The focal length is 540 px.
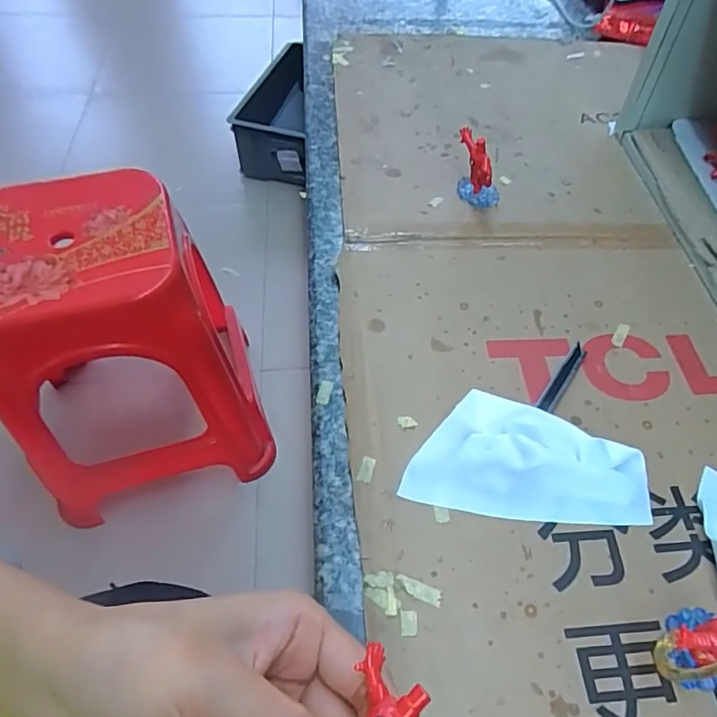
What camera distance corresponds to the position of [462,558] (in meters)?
0.27

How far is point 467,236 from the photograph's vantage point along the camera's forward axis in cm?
41.0

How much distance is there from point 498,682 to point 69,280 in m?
0.72

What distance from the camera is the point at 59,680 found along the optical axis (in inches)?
7.18

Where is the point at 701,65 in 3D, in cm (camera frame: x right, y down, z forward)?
(29.7, -25.3, 45.0)

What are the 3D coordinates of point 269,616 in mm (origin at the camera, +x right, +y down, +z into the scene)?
(-33, 98, 204)

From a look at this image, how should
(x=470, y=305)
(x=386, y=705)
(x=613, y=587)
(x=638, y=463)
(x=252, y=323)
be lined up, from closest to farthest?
(x=386, y=705), (x=613, y=587), (x=638, y=463), (x=470, y=305), (x=252, y=323)

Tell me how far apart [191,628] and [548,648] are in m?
0.17

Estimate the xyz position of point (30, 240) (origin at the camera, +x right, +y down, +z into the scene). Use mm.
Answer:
(-464, -167, 810)

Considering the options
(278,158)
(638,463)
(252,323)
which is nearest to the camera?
(638,463)

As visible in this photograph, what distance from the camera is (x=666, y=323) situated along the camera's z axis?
0.37m

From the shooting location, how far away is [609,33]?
637 millimetres

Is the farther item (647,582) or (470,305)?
(470,305)

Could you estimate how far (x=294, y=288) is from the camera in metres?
1.46

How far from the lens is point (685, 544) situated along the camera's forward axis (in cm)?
27.6

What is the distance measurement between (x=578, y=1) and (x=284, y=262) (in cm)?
93.2

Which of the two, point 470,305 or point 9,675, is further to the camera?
point 470,305

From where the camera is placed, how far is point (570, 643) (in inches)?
9.75

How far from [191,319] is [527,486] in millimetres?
615

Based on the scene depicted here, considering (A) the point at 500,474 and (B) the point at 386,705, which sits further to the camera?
(A) the point at 500,474

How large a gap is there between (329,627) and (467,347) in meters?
0.20

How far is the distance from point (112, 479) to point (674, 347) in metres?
0.88

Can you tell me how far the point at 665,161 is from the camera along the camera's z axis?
46.4 centimetres
